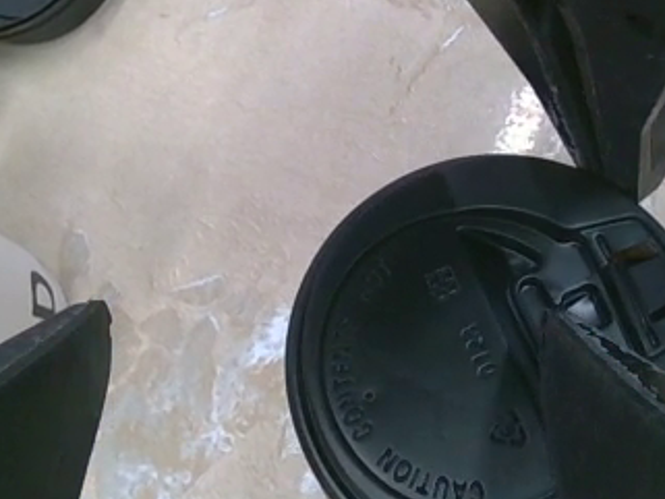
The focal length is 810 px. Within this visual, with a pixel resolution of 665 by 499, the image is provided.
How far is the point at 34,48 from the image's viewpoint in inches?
13.74

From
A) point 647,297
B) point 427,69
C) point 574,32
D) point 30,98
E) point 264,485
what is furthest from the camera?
point 30,98

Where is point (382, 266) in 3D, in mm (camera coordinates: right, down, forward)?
(11, 3, 170)

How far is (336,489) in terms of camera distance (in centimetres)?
16.1

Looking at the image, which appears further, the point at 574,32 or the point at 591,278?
the point at 591,278

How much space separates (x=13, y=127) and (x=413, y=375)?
9.72 inches

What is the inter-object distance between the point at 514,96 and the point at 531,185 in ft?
0.47

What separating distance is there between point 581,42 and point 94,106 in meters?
0.26

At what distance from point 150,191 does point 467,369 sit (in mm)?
195

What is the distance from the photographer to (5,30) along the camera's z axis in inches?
12.91

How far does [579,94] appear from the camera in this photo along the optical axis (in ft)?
0.45

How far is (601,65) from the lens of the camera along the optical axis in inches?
4.64

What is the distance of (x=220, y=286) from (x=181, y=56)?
3.92 inches

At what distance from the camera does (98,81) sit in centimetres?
33.8

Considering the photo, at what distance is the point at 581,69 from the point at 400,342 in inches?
2.57

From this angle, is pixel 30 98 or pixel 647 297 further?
pixel 30 98

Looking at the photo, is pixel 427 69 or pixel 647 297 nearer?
pixel 647 297

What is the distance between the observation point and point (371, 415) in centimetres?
16.0

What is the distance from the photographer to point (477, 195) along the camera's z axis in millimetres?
168

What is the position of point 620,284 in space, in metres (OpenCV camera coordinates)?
(0.056, 0.007, 0.155)

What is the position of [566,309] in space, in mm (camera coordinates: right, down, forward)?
(46, 12, 157)

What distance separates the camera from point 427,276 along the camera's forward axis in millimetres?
167

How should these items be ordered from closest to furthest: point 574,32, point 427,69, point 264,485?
point 574,32
point 264,485
point 427,69
